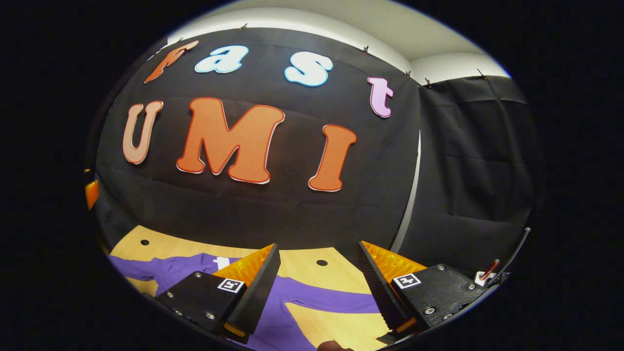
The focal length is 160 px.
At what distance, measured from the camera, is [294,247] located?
0.706 meters

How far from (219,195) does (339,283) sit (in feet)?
1.946

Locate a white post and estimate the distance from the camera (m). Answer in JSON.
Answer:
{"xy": [412, 190], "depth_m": 0.846}

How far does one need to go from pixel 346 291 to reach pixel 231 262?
0.450 m

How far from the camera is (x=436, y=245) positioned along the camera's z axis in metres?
0.620

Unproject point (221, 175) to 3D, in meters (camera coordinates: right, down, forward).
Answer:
(-0.316, -0.018, 0.473)

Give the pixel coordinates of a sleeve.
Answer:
(326, 301)

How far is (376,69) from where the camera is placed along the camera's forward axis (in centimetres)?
58.7

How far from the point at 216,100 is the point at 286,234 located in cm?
68.6

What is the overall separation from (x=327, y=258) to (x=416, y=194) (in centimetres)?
67.1

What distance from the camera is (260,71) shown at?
1.389 ft

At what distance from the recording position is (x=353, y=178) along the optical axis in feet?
2.265

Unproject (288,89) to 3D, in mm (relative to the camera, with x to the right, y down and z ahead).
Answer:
(-91, -380, 481)

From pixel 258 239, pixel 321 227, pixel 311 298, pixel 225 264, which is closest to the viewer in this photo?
pixel 311 298

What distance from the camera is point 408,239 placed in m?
0.784

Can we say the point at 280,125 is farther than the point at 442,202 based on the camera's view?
No

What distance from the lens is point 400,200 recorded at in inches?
33.19

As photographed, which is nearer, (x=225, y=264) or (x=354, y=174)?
(x=225, y=264)

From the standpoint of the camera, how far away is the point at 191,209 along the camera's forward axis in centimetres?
46.4
